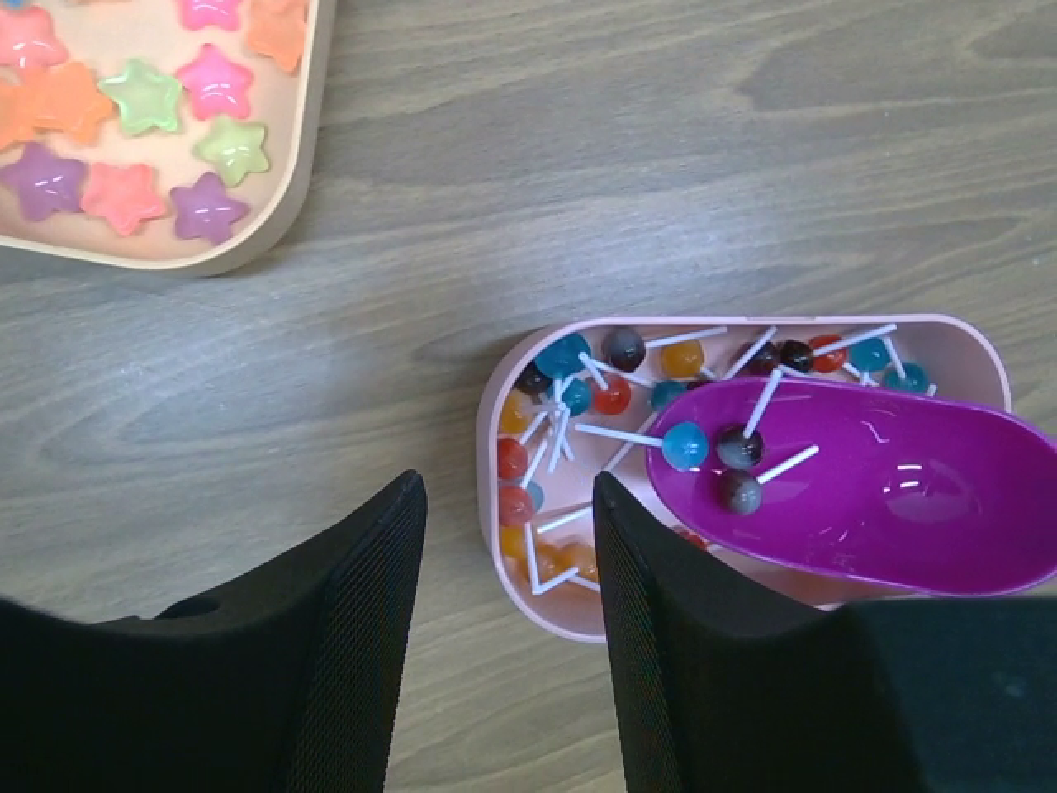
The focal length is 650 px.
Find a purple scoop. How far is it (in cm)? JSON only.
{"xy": [922, 494], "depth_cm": 19.9}
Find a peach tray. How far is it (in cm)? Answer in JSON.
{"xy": [963, 364], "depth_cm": 23.7}
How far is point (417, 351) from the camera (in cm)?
22.4
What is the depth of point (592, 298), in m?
0.24
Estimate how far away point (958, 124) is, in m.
0.26
